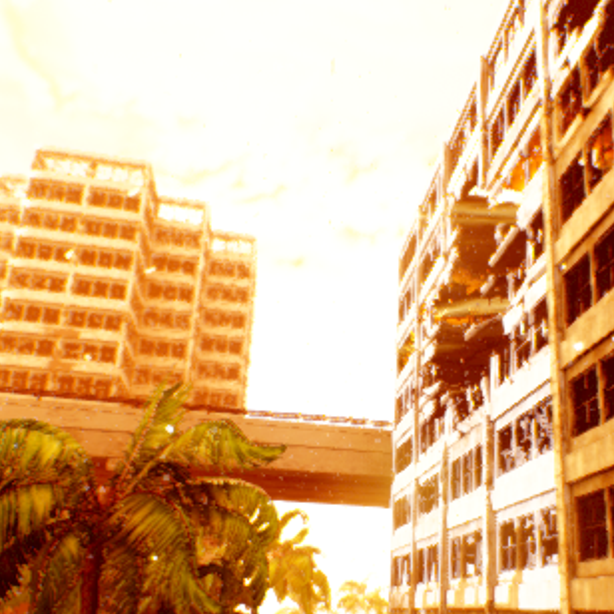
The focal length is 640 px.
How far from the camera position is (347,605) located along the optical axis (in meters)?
62.4

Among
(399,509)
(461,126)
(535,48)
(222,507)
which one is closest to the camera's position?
(222,507)

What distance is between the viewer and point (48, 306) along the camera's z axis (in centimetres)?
5901

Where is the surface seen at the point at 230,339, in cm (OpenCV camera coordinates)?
(-788, 405, 6993)

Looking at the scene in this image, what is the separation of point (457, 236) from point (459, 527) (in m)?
12.5

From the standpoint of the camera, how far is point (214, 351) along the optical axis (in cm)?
6918

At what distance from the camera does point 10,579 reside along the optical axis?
1055 centimetres

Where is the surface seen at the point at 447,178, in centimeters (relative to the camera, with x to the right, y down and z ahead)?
(668, -571, 3077)

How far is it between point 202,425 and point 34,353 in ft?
166

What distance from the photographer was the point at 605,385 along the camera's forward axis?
1391cm

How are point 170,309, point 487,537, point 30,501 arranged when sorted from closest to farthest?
point 30,501, point 487,537, point 170,309

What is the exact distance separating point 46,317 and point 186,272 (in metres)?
14.9

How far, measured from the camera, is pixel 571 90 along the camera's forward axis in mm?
20297

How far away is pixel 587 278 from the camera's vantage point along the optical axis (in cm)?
1818

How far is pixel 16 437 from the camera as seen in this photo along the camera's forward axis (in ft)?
33.0

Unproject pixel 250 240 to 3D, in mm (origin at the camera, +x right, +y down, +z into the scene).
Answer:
(-5947, -6720, 75487)

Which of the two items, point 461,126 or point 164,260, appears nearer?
point 461,126

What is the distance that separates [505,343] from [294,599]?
45.7 m

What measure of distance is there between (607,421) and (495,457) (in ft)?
22.0

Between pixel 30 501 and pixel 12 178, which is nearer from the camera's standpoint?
pixel 30 501

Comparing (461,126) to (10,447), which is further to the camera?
(461,126)

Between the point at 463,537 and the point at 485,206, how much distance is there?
1597cm

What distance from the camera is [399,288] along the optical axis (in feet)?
128
